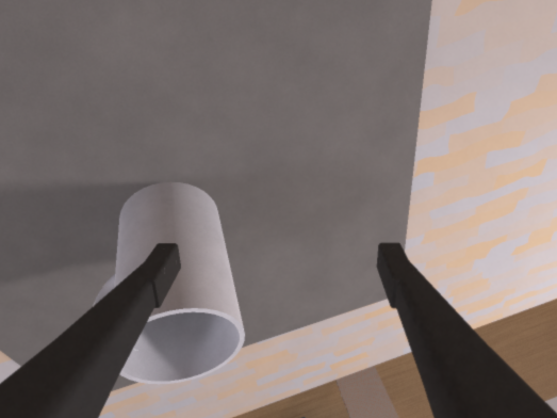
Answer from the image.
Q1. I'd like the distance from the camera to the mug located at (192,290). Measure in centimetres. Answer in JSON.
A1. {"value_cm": 19.9}

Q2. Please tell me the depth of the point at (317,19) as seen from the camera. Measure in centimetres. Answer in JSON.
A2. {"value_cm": 22.2}

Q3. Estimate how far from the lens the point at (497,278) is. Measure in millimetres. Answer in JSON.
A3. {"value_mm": 486}

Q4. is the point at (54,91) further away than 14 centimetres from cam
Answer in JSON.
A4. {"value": true}

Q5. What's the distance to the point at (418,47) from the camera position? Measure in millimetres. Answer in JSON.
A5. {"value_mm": 250}

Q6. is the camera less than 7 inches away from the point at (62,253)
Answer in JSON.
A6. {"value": false}

